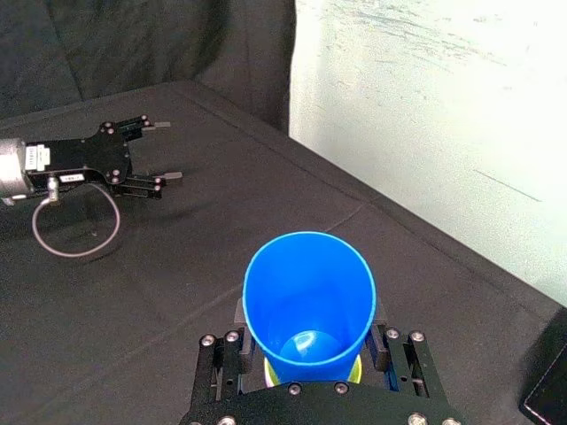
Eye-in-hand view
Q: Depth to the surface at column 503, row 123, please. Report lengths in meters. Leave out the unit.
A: 0.595
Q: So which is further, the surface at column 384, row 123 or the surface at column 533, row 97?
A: surface at column 384, row 123
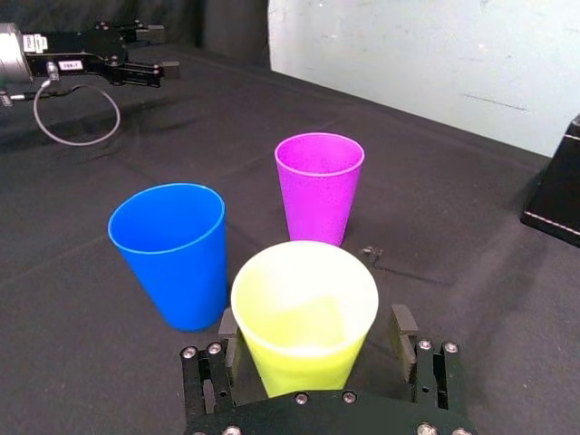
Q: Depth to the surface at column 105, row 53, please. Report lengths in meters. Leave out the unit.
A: 0.384
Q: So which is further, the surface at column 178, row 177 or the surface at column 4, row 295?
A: surface at column 178, row 177
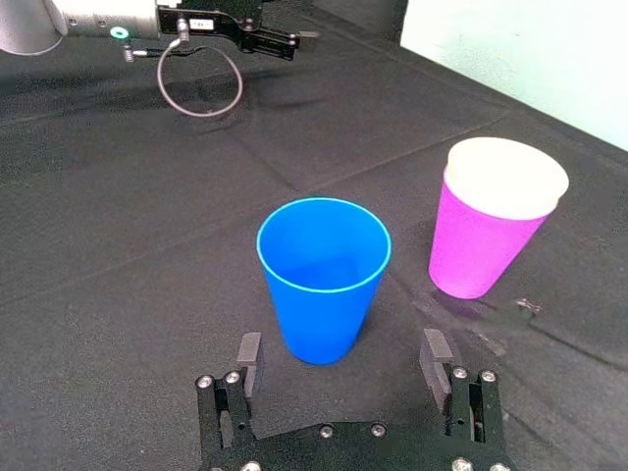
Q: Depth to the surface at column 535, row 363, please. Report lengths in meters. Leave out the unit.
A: 0.232
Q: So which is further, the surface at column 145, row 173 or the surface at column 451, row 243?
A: surface at column 145, row 173
